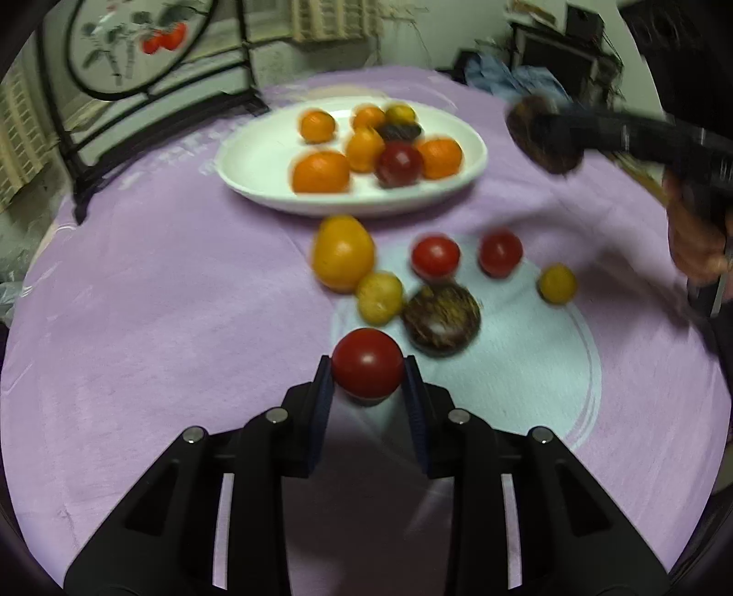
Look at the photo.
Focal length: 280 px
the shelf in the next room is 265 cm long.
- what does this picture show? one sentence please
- a black gripper is holding a small round red fruit that looks like a tomato over a purple-covered table, with more fruit scattered around and on a white plate.
- Where along the depth axis is pixel x=396, y=508, counting from the camera? A rough figure will do.
- Somewhere near 9 cm.
- When you look at this picture and think about how far things are from the camera, which would you say is nearer, the red tomato at x=368, y=362 or the white plate at x=257, y=151?
- It's the red tomato.
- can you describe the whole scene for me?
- a table with a light purple cover has a white plate of orange, yellow and dark red fruit towards the back, with more small fruit and a dark brown round item lying in front of it. a black gripper in the foreground holds a round red fruit, and another black gripper held by a hand comes in from the right with a dark round item. a black metal frame with a painted oval panel stands at the back left.
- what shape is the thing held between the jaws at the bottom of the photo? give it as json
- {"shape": "round"}
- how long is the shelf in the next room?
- 265 cm
- If you stretched a string from the red tomato at x=368, y=362 straight to the white plate at x=257, y=151, how long would it be? A rough figure will do.
- Roughly 26 cm in a straight line.
